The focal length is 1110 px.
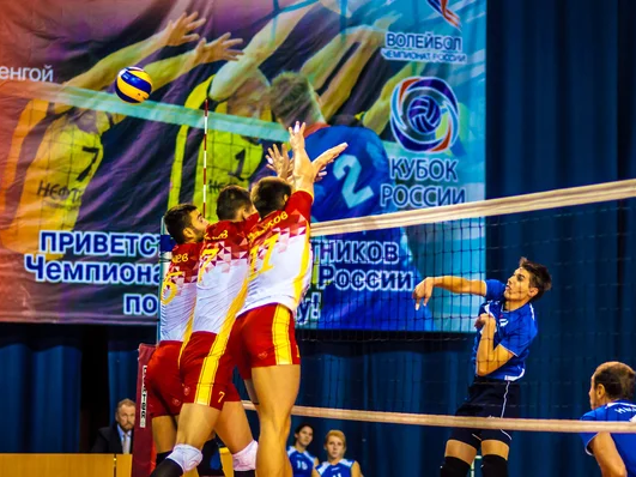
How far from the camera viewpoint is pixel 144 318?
12173 millimetres

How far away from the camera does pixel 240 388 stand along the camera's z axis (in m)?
10.1

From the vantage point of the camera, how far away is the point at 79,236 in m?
12.1

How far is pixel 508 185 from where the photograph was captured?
1401 centimetres

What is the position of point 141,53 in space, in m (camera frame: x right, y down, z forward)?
(-1.97, -2.08, 12.42)

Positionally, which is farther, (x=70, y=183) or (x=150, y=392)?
(x=70, y=183)

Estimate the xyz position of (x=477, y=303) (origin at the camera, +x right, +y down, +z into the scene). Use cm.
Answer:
(186, 76, 1292)

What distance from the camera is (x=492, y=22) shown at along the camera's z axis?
14358 millimetres

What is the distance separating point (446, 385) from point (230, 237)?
6810mm

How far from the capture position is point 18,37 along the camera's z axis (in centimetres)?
1206

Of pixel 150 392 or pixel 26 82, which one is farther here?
pixel 26 82

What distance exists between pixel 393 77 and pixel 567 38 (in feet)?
8.98

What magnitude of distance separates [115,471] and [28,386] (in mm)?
1747

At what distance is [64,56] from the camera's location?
12.2 m

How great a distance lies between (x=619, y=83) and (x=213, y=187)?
5.86m

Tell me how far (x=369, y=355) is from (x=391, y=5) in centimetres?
424

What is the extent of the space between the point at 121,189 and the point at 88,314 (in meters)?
1.42

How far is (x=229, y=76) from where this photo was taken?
12.7 metres

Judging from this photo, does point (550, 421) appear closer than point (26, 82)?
Yes

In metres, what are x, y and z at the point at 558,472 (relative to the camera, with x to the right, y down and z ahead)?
(3.01, 2.93, 13.86)

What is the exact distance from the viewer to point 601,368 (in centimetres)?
682
